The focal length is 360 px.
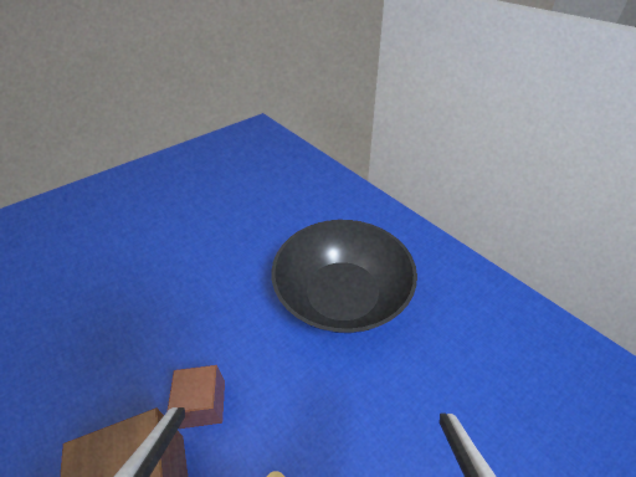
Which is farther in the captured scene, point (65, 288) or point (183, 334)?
point (65, 288)

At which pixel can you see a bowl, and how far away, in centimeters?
(344,276), 31.9 centimeters

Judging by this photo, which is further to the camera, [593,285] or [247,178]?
[593,285]

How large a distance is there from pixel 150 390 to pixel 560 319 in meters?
0.316

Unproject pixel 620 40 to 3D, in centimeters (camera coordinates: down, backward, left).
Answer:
(-21.2, -38.6, -32.3)

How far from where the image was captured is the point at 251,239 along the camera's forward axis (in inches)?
14.17

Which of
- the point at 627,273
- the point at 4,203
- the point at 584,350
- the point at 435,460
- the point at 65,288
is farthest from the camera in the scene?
the point at 4,203

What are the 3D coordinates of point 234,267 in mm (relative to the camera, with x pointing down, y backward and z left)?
(27, -334, 78)

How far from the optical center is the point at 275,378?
0.852 feet

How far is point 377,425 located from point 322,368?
53 mm

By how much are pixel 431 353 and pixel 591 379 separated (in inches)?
4.30

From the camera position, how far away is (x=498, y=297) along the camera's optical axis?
30.4cm

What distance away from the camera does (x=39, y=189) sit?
2011 mm

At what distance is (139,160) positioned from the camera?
0.466 meters

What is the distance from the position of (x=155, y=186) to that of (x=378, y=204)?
0.259m

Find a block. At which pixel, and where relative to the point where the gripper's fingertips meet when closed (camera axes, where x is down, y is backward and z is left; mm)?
(198,395), offset (34, -94, 72)

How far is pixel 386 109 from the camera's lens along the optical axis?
69.8 cm

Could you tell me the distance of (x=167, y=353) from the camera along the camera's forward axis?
275 millimetres

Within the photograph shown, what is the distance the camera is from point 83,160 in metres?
2.206
